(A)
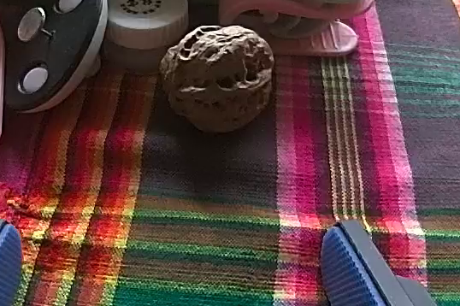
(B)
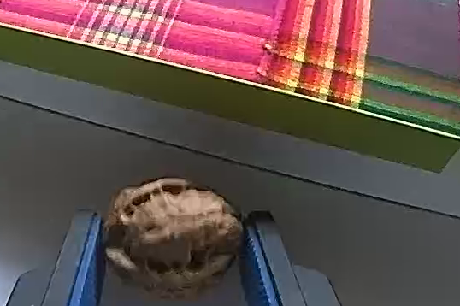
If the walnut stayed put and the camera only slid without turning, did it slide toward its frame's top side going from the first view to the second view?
Yes
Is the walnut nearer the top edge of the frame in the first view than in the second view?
Yes
